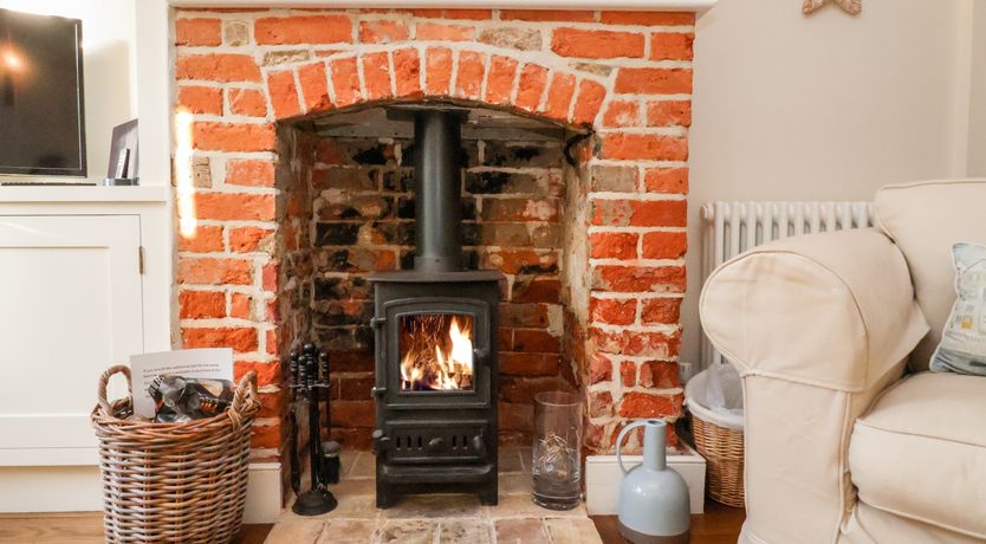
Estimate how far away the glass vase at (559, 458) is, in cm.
196.6
